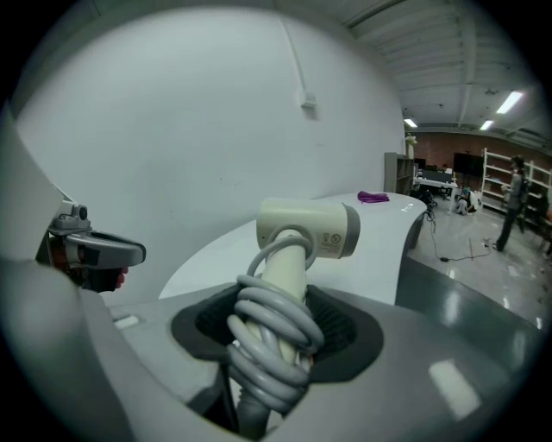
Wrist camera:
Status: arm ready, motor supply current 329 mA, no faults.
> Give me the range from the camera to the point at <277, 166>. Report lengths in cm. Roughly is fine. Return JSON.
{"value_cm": 63}
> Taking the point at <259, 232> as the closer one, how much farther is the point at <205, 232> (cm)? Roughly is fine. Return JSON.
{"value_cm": 42}
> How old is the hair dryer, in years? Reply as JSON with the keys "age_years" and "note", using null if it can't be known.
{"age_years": null, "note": "The photo can't show how old the hair dryer is."}
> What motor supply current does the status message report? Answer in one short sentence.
The motor supply current is 329 mA.
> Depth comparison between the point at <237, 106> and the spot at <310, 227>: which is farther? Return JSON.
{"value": "point at <237, 106>"}
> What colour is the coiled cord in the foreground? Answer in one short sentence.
The coiled cord is grey.
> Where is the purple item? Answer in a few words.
On the white curved table
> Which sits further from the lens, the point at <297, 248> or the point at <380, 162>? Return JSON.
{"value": "point at <380, 162>"}
